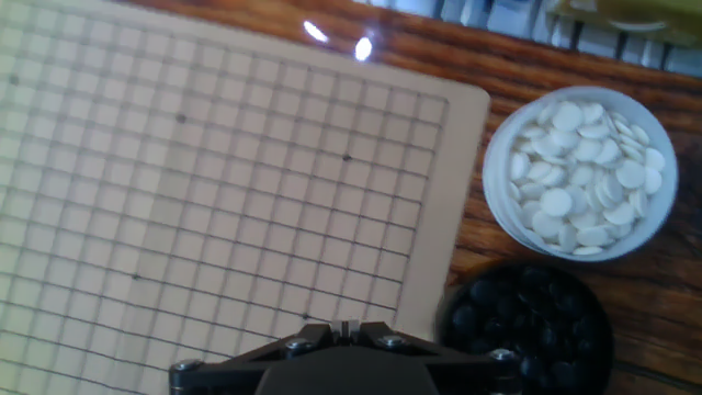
1. Quick one: depth of the point at (475, 185)?
40.9 centimetres
2. From where this photo was taken, how far away is the white bowl at (580, 170)?
37.0 centimetres
3. Please compute the straight-line distance between the point at (6, 114) and the white bowl at (580, 170).
45.6 centimetres
